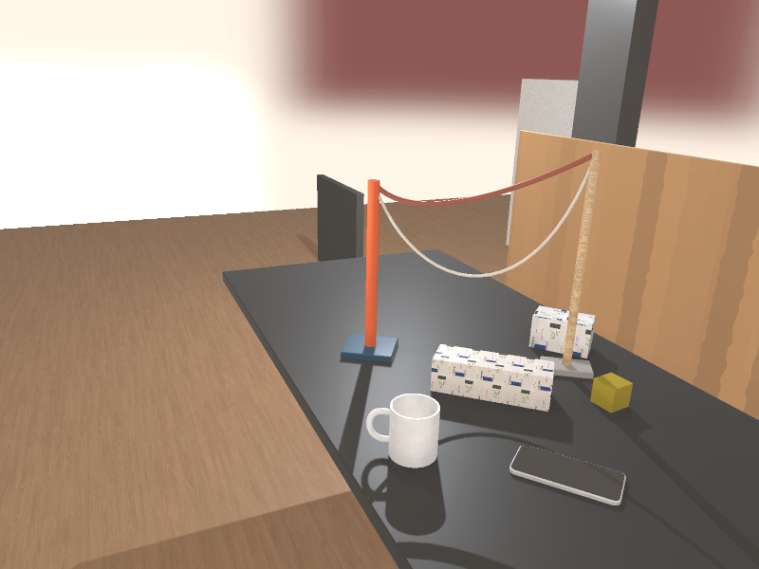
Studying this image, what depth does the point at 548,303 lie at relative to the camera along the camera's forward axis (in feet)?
6.617

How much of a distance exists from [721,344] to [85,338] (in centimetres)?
259.2

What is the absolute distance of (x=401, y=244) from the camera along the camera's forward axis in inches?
177.43

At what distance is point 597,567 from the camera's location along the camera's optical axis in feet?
2.416

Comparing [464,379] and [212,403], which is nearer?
[464,379]

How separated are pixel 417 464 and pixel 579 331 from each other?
0.538 metres

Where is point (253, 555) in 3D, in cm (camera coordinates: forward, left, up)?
(159.4, 33.1, -71.3)

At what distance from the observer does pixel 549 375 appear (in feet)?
3.490

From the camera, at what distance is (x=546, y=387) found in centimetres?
106.1

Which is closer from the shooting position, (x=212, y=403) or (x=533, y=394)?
(x=533, y=394)

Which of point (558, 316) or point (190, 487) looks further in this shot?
point (190, 487)

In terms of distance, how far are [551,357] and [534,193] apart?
2.879 ft

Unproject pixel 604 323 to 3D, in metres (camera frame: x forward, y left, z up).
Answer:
(1.793, -0.667, -0.117)

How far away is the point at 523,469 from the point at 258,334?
71.6cm

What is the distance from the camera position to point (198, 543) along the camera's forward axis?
162.7cm

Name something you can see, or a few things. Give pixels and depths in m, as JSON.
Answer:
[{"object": "box", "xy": [555, 331], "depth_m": 1.293}, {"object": "cube", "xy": [611, 392], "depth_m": 1.068}]

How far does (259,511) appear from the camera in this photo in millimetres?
1751

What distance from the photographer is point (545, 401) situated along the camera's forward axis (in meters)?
1.070
